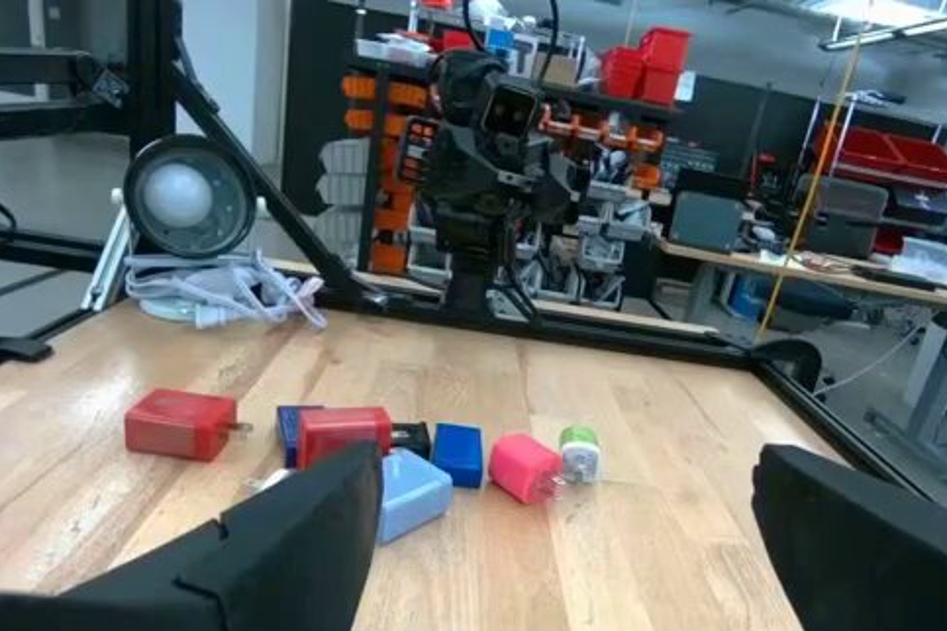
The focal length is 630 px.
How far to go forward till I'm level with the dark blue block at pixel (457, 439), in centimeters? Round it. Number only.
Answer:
32
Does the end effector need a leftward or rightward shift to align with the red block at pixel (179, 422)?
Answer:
left
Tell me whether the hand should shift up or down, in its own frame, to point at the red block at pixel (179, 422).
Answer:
down
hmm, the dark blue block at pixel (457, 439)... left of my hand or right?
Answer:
left
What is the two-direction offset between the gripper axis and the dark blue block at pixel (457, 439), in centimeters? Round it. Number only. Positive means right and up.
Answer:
(-4, -17)
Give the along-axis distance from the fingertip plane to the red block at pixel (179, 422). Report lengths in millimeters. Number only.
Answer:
267
